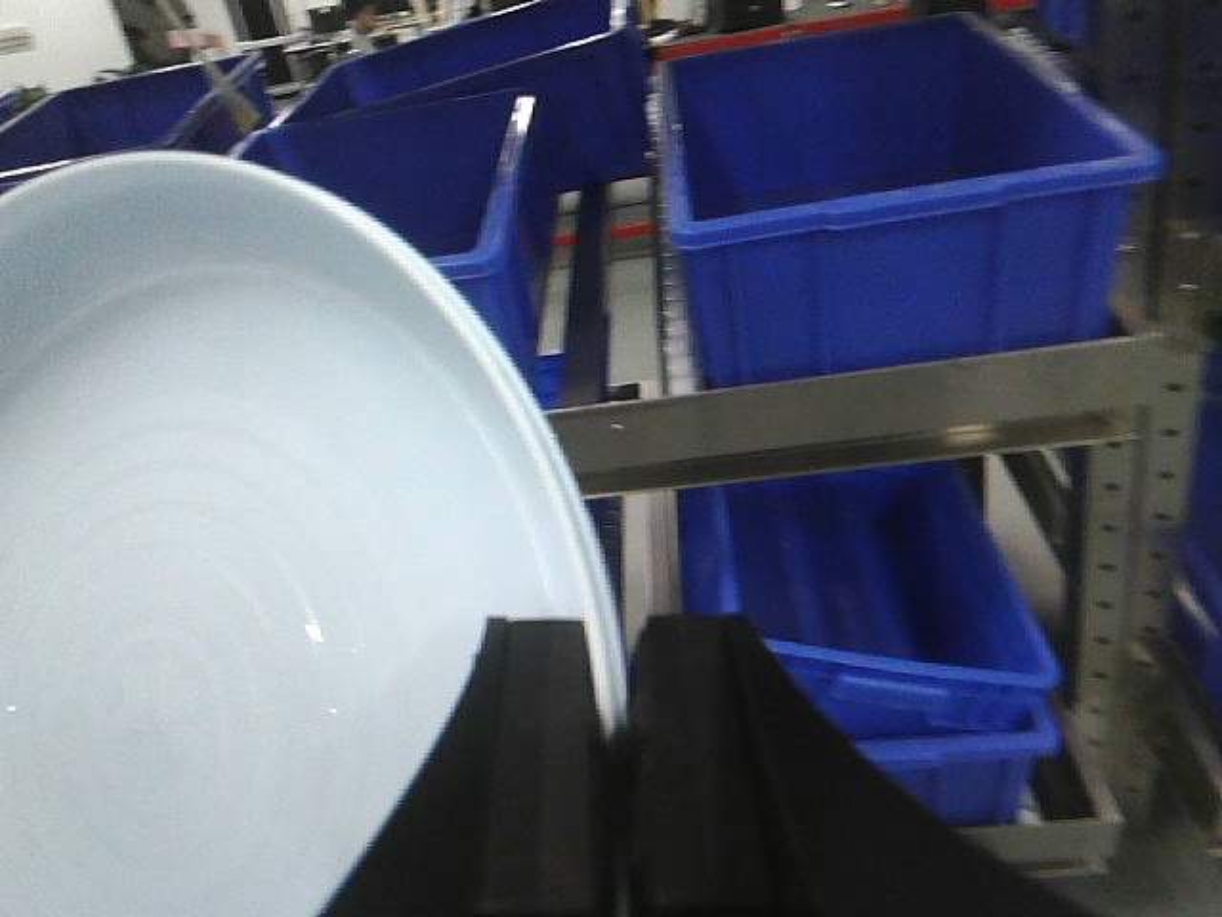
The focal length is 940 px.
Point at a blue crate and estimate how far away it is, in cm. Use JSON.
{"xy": [898, 151], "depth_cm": 119.9}
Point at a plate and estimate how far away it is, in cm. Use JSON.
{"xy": [281, 472], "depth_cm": 16.0}
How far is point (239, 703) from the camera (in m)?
0.162
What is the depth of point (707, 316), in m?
0.764
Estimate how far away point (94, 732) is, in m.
0.169
